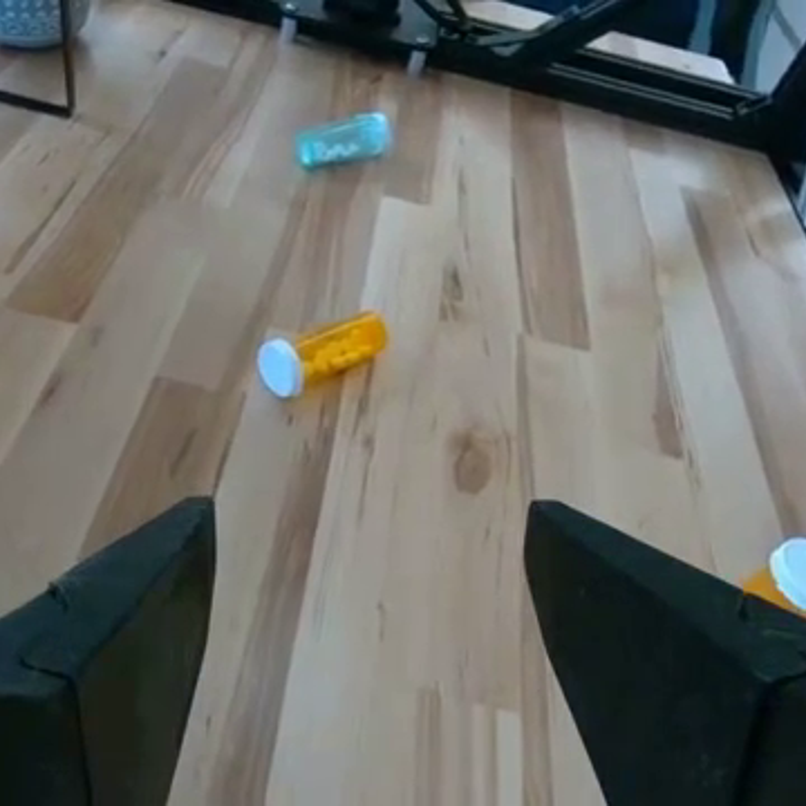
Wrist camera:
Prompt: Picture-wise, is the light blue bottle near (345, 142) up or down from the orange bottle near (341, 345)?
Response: up

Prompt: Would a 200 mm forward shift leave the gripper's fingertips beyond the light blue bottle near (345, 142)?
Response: no

